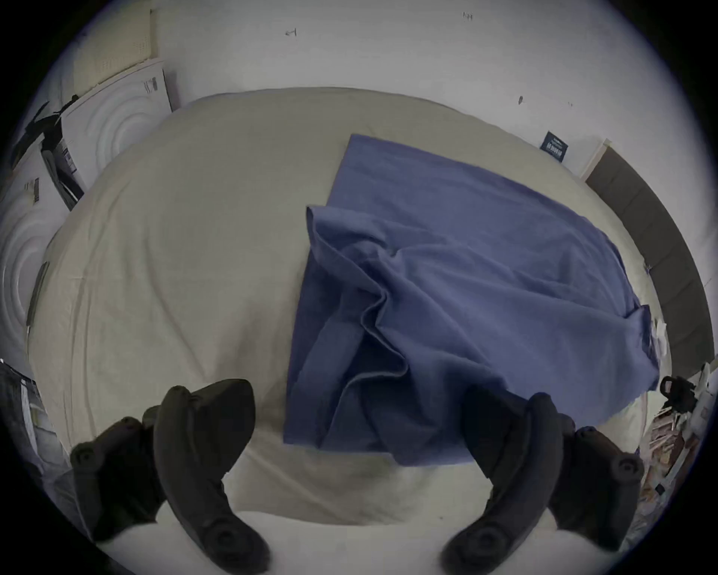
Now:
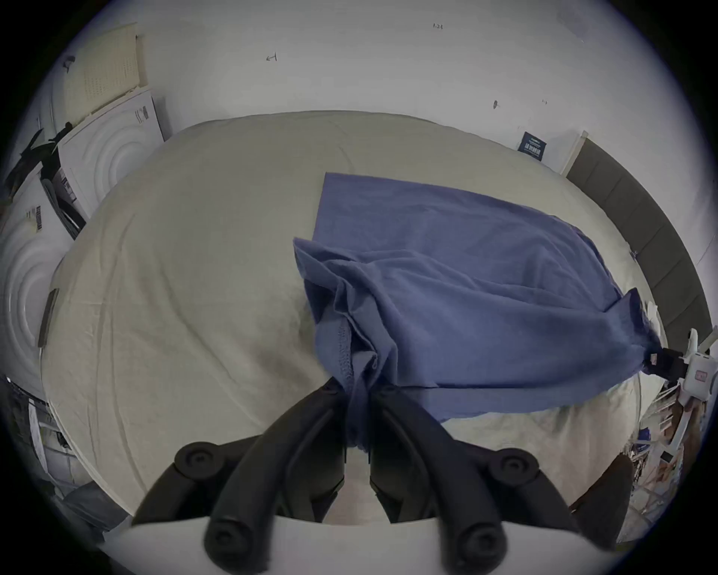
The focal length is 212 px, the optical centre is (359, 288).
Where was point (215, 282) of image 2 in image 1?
[202, 253]
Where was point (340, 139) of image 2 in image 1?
[360, 112]
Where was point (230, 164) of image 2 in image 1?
[237, 129]
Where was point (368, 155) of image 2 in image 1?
[392, 129]
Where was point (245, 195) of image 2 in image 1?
[250, 158]
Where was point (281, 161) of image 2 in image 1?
[294, 128]
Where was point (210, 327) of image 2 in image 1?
[190, 309]
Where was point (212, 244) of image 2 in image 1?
[205, 209]
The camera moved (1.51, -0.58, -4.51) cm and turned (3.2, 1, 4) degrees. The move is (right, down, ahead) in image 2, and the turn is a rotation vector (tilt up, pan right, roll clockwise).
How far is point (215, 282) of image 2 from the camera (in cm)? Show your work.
In image 1: (202, 253)
Lens distortion: too large to triangulate
Depth ≈ 18.6 cm
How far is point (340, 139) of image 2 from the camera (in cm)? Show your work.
In image 1: (360, 112)
Lens distortion: too large to triangulate
Depth ≈ 41.3 cm
